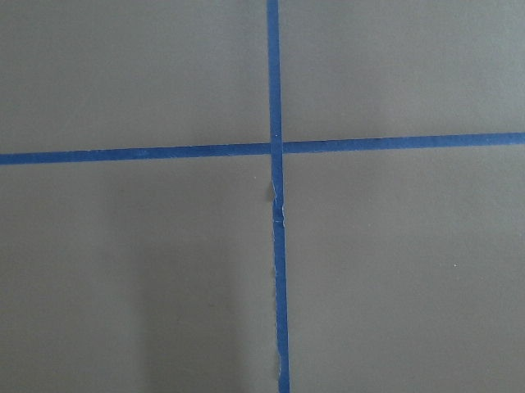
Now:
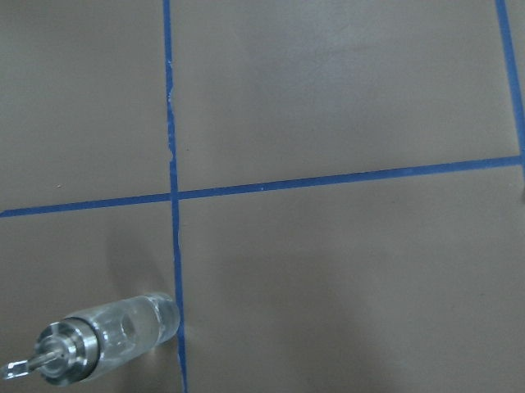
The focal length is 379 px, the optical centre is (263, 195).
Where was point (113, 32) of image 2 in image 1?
out of view
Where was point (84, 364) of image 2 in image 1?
out of view
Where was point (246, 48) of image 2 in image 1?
out of view
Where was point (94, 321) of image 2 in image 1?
out of view
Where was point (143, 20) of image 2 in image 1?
out of view
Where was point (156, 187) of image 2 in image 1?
out of view
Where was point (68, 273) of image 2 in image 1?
out of view
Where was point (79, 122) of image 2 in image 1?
out of view
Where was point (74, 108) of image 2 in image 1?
out of view
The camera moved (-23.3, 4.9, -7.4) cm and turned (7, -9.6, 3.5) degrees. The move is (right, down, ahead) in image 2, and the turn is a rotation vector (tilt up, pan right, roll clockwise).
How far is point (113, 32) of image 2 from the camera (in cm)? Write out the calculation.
Match in image 1: out of view, so can't triangulate
Depth ≈ 53.4 cm
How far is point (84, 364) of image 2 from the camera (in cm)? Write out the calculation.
Match in image 1: out of view, so can't triangulate
Depth ≈ 30.9 cm
